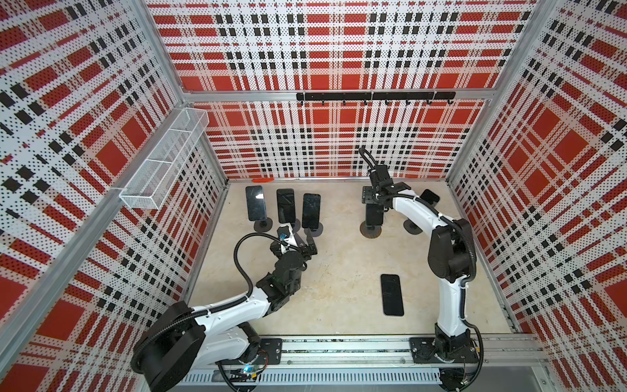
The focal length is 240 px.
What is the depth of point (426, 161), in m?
1.20
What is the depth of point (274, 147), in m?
1.14
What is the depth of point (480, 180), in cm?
103.8
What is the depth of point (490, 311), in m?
0.83
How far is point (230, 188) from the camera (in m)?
1.21
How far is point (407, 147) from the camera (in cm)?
114.9
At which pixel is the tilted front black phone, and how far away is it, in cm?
(392, 301), 84.3 cm
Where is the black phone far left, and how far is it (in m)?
(252, 192), 0.994 m
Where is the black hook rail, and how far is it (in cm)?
(428, 96), 89.4 cm
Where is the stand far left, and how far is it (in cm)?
(263, 226), 104.1 cm
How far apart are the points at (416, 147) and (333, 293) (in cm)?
77.2
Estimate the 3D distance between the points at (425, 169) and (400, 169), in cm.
12.7
